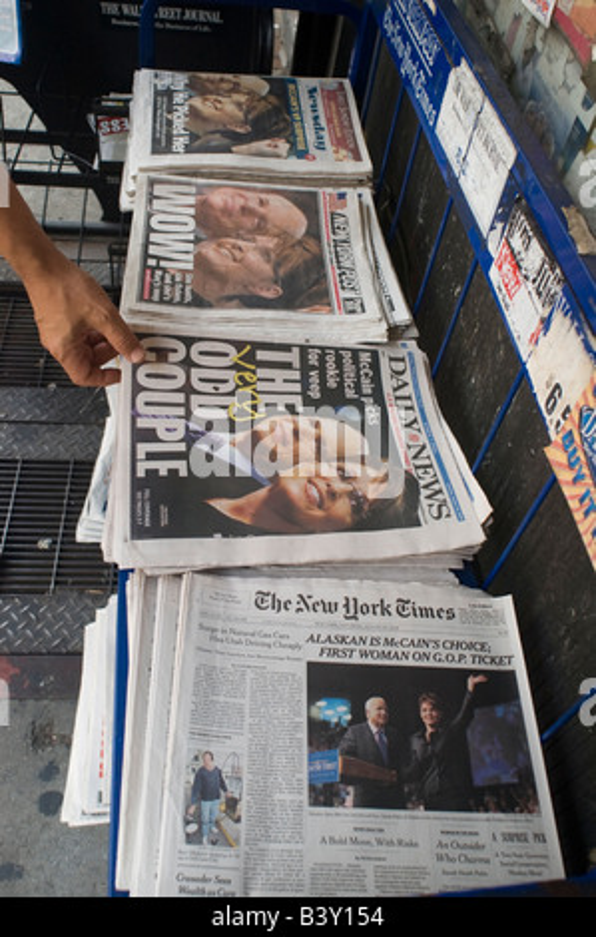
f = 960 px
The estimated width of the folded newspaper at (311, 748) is 0.340 metres.
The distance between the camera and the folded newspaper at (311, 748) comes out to 0.781 metres.
